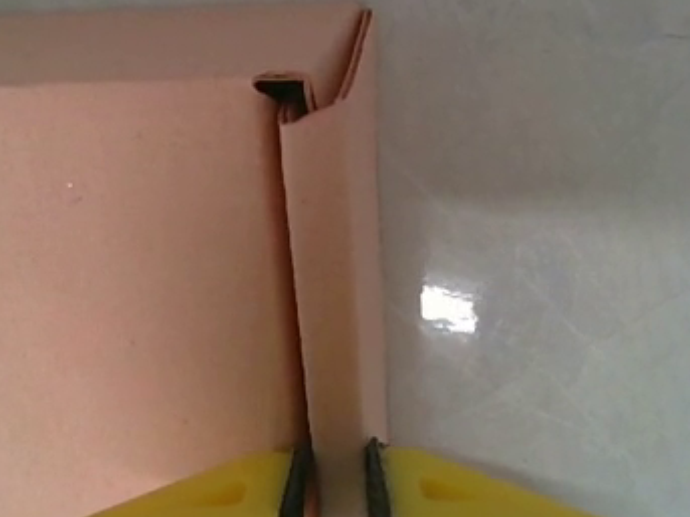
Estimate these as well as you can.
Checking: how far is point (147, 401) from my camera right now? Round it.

9 cm

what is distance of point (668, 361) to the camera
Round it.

12 cm

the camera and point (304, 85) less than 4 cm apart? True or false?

false

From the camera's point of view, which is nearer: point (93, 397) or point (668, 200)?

point (93, 397)

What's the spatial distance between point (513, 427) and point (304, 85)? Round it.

8 cm

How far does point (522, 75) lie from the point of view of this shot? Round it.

11 cm

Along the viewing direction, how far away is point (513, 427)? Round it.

14 cm

